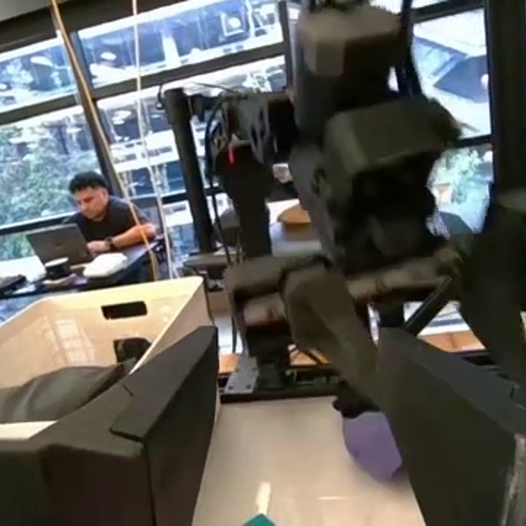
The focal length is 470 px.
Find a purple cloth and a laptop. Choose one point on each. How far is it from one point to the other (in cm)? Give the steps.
Purple cloth: at (367, 433), depth: about 54.8 cm
Laptop: at (59, 241), depth: about 239.4 cm
Gap in the image plane: about 112.8 cm
Depth gap = 239.4 - 54.8 = 184.6 cm
Straight-line distance = sqrt(gap in the image plane^2 + depth gap^2) = sqrt(112.8^2 + 184.6^2) = 216.3 cm
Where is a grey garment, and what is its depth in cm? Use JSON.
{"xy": [59, 392], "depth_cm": 47.0}
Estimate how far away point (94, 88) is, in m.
3.359
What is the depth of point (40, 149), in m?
3.559
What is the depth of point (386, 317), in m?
0.279
